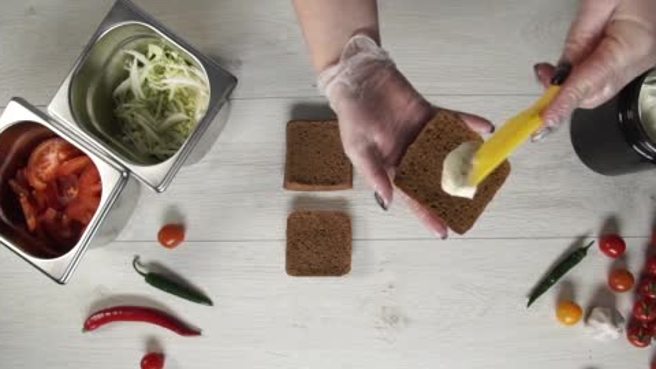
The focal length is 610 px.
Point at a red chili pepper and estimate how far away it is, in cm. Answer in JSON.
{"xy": [138, 317], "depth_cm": 70.4}
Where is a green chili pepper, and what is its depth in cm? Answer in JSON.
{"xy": [171, 286], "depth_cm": 70.1}
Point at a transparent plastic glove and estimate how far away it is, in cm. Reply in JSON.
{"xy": [380, 118], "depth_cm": 64.4}
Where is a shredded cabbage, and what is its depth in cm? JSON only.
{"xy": [160, 100], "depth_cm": 67.9}
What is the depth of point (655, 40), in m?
0.585
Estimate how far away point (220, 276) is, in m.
0.720
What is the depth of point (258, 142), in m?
0.726
